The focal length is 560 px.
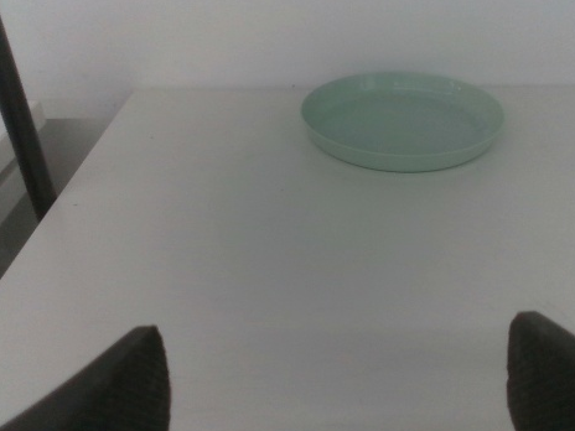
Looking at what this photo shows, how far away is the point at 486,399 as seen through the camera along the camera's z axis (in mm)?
268

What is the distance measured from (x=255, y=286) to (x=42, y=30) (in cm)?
43.0

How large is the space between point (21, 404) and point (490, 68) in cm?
52.7

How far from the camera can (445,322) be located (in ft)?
1.031

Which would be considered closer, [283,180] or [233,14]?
[283,180]

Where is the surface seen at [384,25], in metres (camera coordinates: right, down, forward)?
(0.101, -0.198, 0.580)

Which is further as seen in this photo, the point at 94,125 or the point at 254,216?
the point at 94,125

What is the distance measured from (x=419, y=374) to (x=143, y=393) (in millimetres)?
208

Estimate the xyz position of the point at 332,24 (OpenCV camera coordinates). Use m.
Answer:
(0.047, -0.200, 0.584)

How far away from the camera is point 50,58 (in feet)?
2.084

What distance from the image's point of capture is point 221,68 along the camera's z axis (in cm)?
62.3

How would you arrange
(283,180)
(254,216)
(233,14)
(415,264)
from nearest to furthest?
(415,264) → (254,216) → (283,180) → (233,14)

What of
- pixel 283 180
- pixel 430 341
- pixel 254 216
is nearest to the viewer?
pixel 430 341

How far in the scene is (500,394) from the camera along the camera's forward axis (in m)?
0.270

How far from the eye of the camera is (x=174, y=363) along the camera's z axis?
302 millimetres

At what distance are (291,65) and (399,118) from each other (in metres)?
0.143

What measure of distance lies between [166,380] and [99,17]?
56.8 centimetres

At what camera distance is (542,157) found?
471 millimetres

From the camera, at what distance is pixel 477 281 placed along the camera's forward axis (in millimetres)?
342

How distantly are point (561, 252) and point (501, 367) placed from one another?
0.118m

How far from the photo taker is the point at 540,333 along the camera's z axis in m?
0.099

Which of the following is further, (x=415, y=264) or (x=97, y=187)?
(x=97, y=187)

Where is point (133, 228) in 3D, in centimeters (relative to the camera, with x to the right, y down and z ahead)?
(-11.0, 0.9, 41.3)
